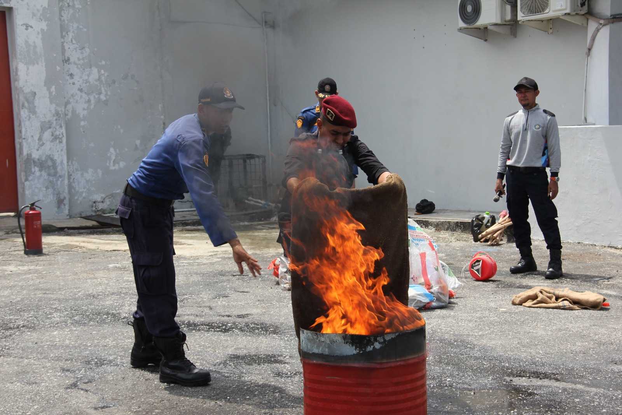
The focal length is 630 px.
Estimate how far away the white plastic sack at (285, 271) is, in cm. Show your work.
Edge pixels: (284, 256), (284, 290)
Actual size ≈ 33.2 cm
Size in the image = 290 - 256 = 34 px
Distance = focal length × actual size / size in the image = 630 × 33.2 / 34 = 615.2 cm
